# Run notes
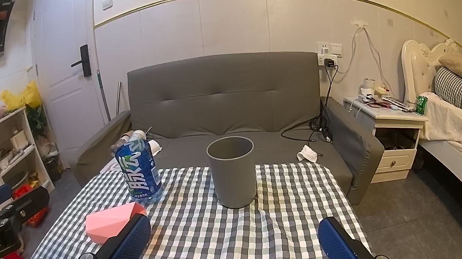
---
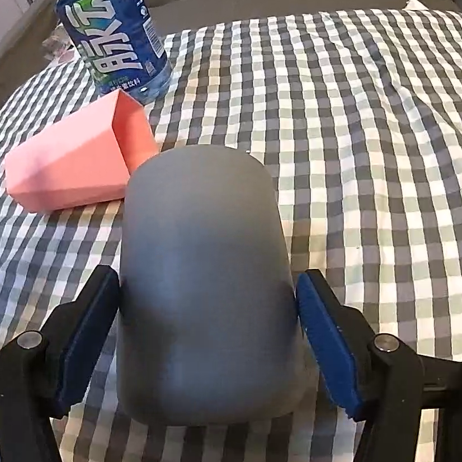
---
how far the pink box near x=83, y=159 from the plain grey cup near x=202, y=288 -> It comes to 12 centimetres.
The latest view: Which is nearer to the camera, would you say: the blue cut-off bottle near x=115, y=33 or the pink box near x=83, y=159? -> The pink box is nearer the lens.
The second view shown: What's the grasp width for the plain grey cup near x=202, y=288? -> Maybe 6 centimetres.
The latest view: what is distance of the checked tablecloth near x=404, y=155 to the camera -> Close to 19 centimetres.
